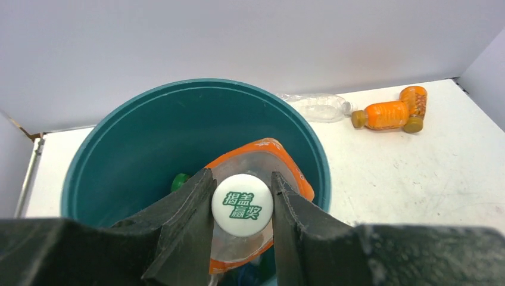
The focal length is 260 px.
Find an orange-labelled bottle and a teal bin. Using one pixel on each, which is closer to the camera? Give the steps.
Orange-labelled bottle: pixel (385, 115), depth ≈ 59.7 cm
Teal bin: pixel (192, 119), depth ≈ 33.9 cm
Compare the depths: 33.9 < 59.7
Closer: teal bin
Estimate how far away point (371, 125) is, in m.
0.61
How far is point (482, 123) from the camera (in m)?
0.66
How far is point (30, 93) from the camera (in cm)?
50.1
